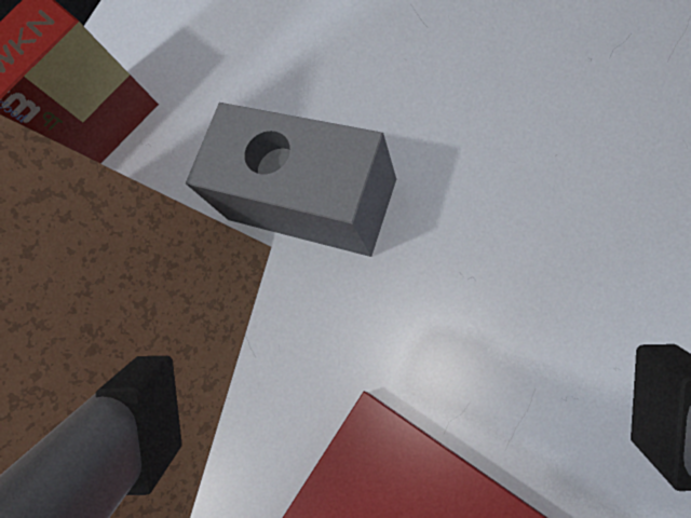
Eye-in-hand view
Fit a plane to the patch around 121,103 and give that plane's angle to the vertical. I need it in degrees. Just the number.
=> 0
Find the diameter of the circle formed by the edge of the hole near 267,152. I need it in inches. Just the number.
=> 0.7
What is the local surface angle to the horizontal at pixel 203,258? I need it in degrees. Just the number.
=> 62
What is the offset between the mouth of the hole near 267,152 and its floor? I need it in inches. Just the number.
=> 0.5
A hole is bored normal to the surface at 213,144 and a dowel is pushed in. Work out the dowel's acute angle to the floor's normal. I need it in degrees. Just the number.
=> 0
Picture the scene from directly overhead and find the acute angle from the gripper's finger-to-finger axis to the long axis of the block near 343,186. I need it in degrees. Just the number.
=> 19
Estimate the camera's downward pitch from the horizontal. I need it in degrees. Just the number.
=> 69
